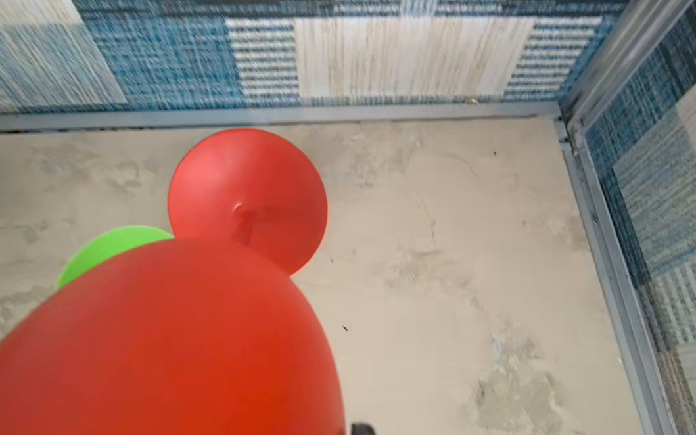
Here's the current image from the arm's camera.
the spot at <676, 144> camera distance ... 43.5 centimetres.
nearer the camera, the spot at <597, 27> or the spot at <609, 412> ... The spot at <609, 412>.
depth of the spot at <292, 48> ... 48.5 centimetres.
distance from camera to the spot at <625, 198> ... 51.3 centimetres.
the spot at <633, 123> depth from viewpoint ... 49.4 centimetres.
